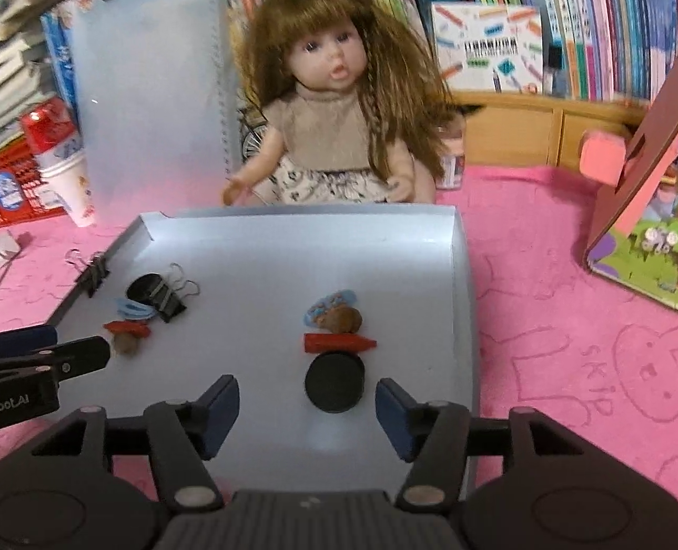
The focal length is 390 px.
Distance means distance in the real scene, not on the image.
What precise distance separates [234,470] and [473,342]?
0.478 ft

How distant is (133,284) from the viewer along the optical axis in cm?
29.9

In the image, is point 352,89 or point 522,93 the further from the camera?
point 522,93

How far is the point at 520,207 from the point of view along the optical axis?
0.351 metres

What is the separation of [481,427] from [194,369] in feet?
0.674

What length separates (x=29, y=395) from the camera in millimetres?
121

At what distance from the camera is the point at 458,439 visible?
0.246ft

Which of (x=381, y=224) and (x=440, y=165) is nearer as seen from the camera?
(x=381, y=224)

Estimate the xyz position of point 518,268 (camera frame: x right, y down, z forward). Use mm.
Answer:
(142, -6, 286)

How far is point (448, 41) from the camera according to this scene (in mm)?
337

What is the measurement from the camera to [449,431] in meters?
0.079

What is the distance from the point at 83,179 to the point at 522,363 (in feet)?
1.661

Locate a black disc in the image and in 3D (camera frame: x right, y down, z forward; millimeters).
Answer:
[334, 382], at (-2, 60, 215)

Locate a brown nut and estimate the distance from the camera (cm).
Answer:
(342, 317), 24.5 cm

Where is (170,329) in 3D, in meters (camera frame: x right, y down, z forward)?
(-0.124, 0.040, 0.270)

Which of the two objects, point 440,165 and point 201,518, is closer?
point 201,518

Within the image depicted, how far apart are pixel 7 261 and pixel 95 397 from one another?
363 mm

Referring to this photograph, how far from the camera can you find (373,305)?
268mm

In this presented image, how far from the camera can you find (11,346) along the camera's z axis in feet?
0.571
